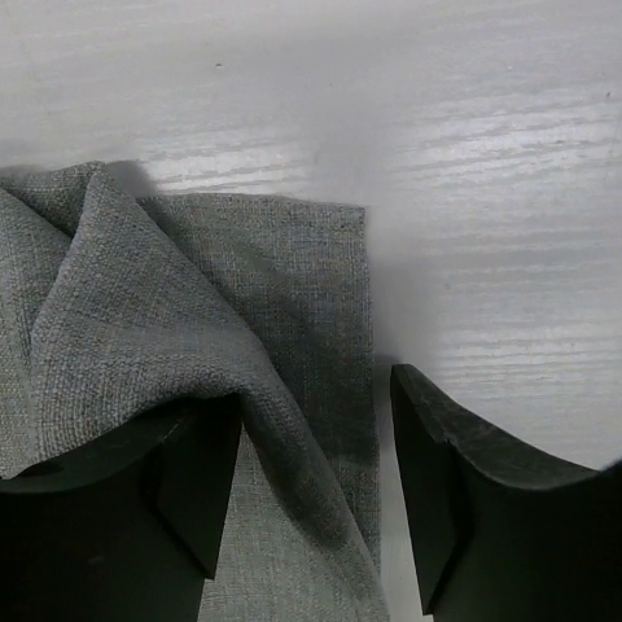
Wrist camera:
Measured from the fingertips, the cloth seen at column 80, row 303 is 0.066 m away.
